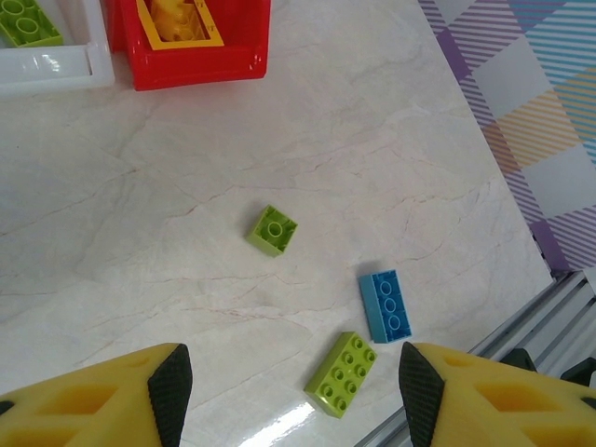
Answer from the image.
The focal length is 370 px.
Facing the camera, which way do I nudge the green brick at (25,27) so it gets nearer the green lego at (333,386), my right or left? Left.
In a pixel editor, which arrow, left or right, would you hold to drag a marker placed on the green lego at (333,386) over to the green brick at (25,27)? Left.
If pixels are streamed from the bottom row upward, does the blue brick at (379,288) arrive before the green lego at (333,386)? No.
